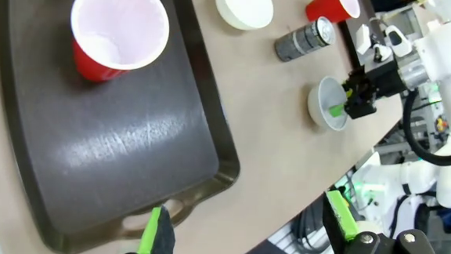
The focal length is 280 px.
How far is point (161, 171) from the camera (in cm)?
38.1
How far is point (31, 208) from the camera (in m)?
0.25
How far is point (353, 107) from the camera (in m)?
0.54
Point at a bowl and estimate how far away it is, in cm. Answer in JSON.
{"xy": [244, 4], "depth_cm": 49.7}
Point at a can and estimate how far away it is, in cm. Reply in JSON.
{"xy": [315, 35], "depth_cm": 49.2}
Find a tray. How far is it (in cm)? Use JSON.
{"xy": [112, 149], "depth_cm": 33.9}
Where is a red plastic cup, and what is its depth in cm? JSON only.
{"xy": [337, 4], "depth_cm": 58.8}
